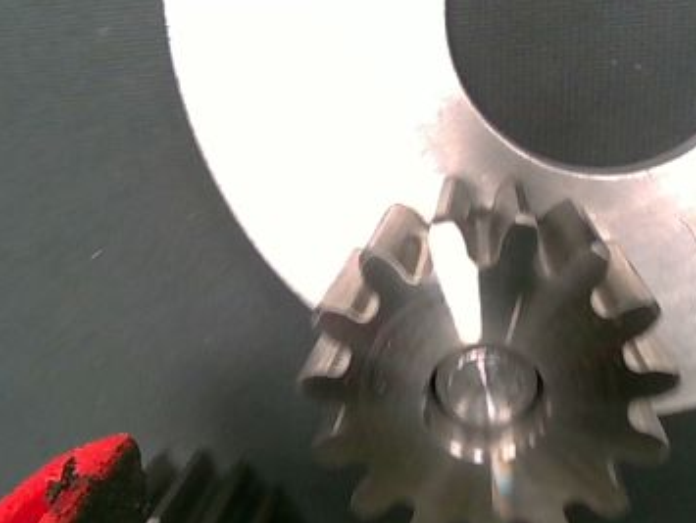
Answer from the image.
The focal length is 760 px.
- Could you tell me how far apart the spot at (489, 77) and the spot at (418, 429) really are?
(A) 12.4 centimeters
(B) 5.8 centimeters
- (B) 5.8 centimeters
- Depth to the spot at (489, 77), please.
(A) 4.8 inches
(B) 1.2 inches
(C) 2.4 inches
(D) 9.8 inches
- (A) 4.8 inches
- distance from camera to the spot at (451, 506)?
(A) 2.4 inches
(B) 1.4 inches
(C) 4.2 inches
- (C) 4.2 inches
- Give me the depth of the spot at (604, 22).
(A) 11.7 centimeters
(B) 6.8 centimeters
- (A) 11.7 centimeters
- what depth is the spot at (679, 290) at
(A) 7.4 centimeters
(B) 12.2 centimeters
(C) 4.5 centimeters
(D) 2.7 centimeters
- (B) 12.2 centimeters
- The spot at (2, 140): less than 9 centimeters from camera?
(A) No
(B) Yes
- (A) No
